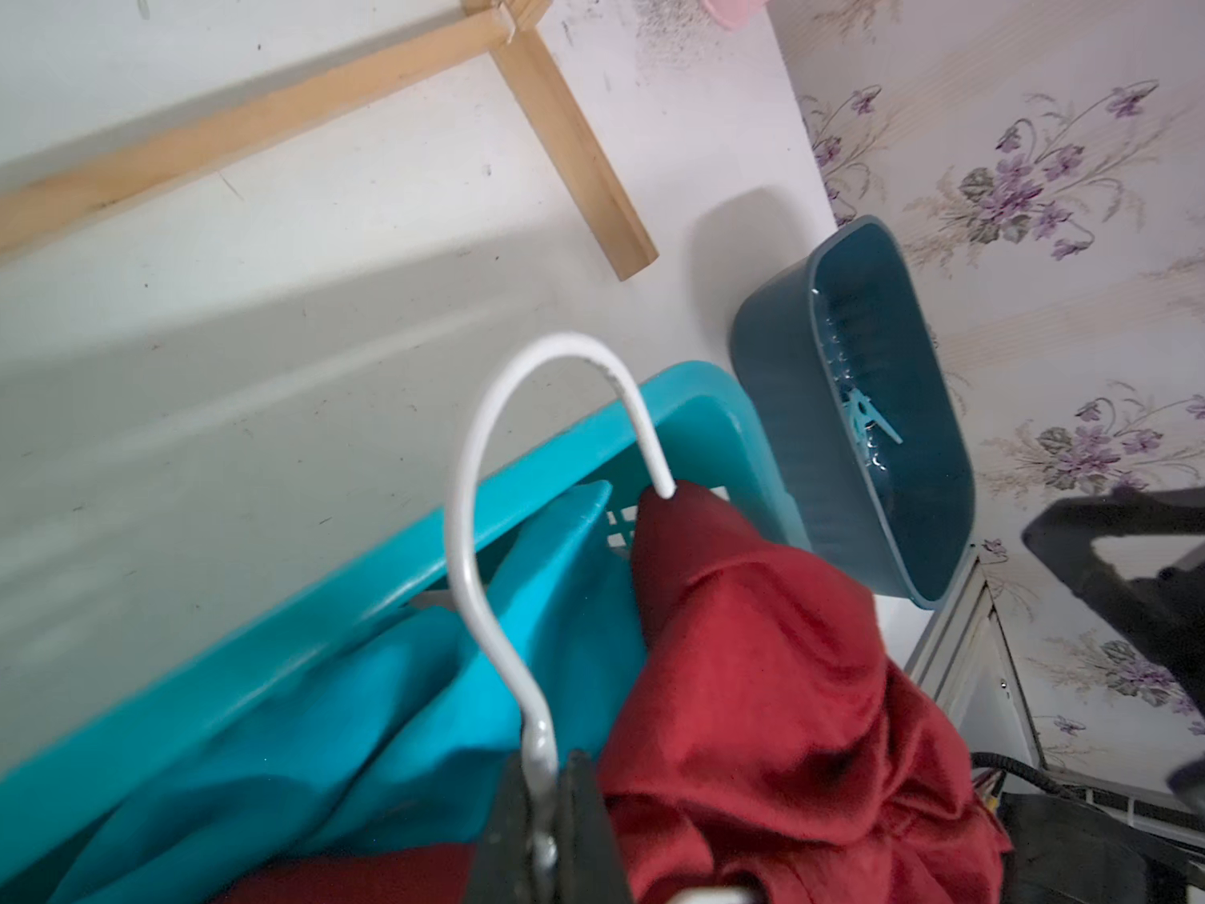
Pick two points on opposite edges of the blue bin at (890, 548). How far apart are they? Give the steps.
Real span ≈ 21.9 cm
Opposite edges: (801, 262), (919, 605)
Span in the image = sqrt((919 - 801)^2 + (605 - 262)^2) = 363 px
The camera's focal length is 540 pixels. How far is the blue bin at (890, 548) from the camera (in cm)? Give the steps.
Distance = focal length * real span / span in the image = 540 * 21.9 / 363 = 32.6 cm
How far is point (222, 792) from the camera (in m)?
0.116
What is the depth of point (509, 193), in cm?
27.8
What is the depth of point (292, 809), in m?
0.116
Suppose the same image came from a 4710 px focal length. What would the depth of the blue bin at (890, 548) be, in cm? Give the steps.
Distance = focal length * real span / span in the image = 4710 * 21.9 / 363 = 284.2 cm
